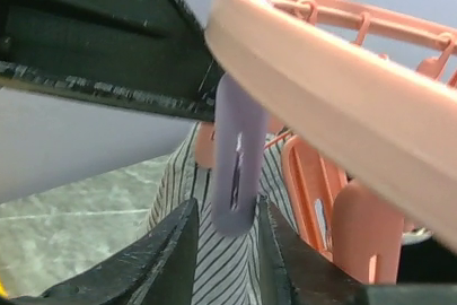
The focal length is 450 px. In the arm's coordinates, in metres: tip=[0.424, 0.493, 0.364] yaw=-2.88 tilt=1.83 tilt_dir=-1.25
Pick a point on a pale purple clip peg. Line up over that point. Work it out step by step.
Pale purple clip peg: at (242, 119)
Spot straight below the gripper: (226, 210)
Offset right in the image: about -0.002 m
Offset up in the image: about 0.003 m
Image right, in the arm's axes = (cos(yaw), sin(yaw)) = (cos(-2.88), sin(-2.88)) = (-0.966, -0.259)
Image up, in the arm's axes = (-sin(yaw), cos(yaw)) = (0.259, -0.966)
Move = offset right * image right + offset up * image up = -0.002 * (-0.966, -0.259) + 0.003 * (0.259, -0.966) = (0.003, -0.002) m
Target = tip + move = (0.424, 0.493) + (0.003, -0.002) = (0.427, 0.491) m
Distance to move = sqrt(0.003^2 + (-0.002)^2) = 0.004 m
Already lined up (within 0.02 m)? 0.004 < 0.02, so yes
